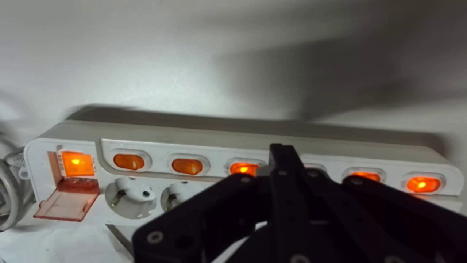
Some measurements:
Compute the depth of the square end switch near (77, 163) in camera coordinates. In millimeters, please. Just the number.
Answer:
197
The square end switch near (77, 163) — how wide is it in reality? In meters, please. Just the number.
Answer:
0.023
